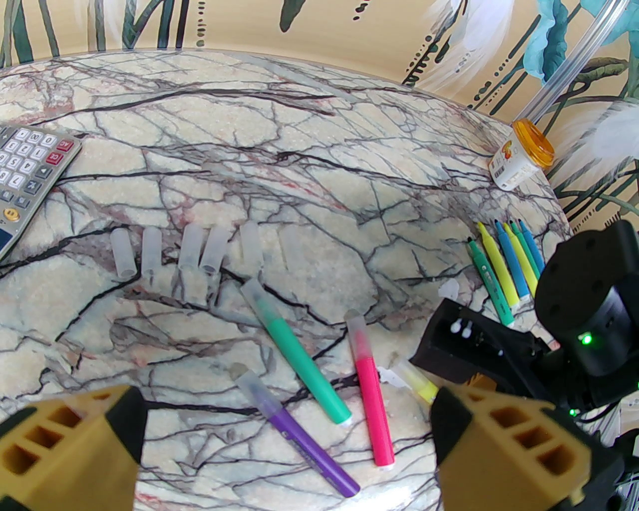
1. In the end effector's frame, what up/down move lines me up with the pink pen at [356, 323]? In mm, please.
down by 94
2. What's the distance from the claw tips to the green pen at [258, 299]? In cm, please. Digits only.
15.4
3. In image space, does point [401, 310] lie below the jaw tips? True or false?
False.
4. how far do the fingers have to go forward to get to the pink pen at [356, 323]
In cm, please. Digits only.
14.1
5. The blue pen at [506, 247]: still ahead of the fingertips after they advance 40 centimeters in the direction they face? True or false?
False.
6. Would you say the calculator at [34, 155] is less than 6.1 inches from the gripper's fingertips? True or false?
False.
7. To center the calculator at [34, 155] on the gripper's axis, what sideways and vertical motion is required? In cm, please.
left by 22.5, up by 5.3
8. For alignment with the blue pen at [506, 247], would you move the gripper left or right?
right
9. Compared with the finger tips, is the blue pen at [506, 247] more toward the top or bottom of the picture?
Top.
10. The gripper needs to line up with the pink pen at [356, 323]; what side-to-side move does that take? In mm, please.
right by 65
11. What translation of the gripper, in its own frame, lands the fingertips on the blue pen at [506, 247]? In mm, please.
right by 310, down by 92, forward by 260
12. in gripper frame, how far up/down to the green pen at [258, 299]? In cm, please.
down by 6.4
